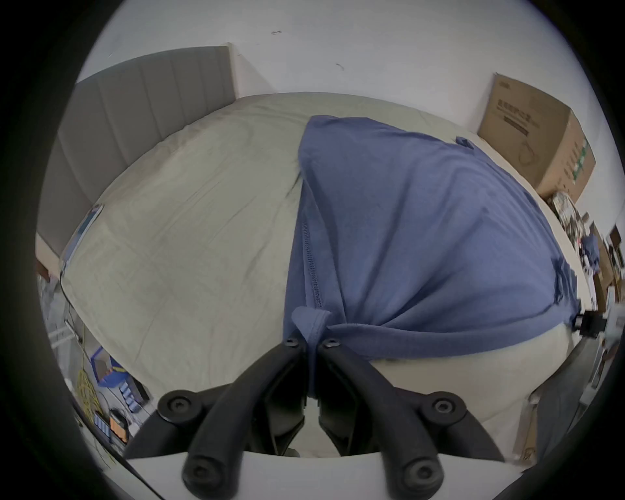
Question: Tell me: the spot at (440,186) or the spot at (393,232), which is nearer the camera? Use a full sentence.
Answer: Of the spot at (440,186) and the spot at (393,232), the one in front from the camera's view is the spot at (393,232).

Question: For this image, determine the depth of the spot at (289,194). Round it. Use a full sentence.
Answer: The estimated depth of the spot at (289,194) from the camera is 19 centimeters.

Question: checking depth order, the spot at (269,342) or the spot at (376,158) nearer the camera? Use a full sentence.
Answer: When the spot at (269,342) and the spot at (376,158) are compared by distance to the camera, the closer is the spot at (269,342).

